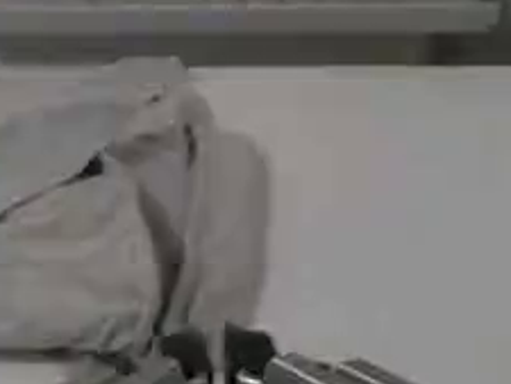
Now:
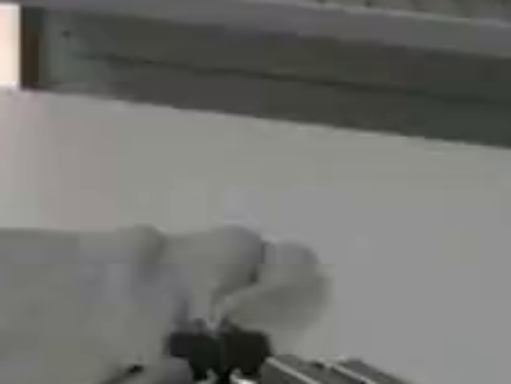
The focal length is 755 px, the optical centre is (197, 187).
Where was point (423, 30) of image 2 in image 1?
[283, 17]
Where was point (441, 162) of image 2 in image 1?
[231, 77]
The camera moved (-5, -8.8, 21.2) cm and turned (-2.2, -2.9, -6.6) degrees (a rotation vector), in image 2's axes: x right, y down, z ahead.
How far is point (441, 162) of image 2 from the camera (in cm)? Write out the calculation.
Same point in image 1: (231, 77)
Lens distortion: small
Without the rotation = (231, 77) rotated by (2.2, 2.9, 6.6) degrees = (284, 54)
Disparity in x = 284 - 441 = -157 px
Pixels from centre = 284 - 197 = 87 px
Depth = (focal length * move right - pixels from centre * move ahead) / disparity = (755 * (-5) - 87 * 21.2) / (-157) = (-3775 - 1844.4) / (-157) = -5619.4 / (-157) = 35.8 cm
